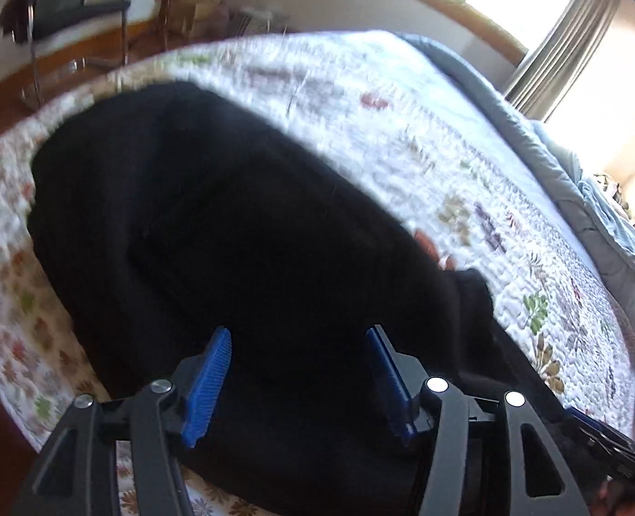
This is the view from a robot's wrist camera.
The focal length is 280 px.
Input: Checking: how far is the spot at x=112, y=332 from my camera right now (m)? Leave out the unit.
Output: 0.098
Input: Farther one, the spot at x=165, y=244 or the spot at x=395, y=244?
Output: spot at x=395, y=244
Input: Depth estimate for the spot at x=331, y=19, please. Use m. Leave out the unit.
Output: 1.435
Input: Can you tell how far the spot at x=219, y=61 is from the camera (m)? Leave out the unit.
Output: 0.309
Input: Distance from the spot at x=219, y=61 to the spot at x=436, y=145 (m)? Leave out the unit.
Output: 0.362
